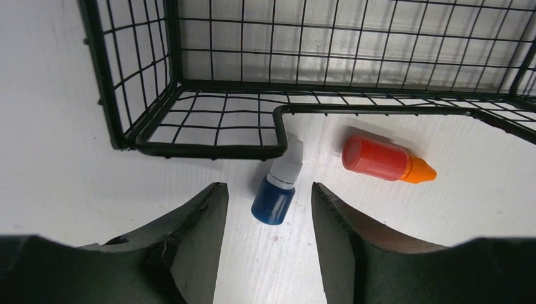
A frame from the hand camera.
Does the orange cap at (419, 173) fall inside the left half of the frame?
no
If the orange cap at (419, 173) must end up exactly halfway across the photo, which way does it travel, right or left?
left
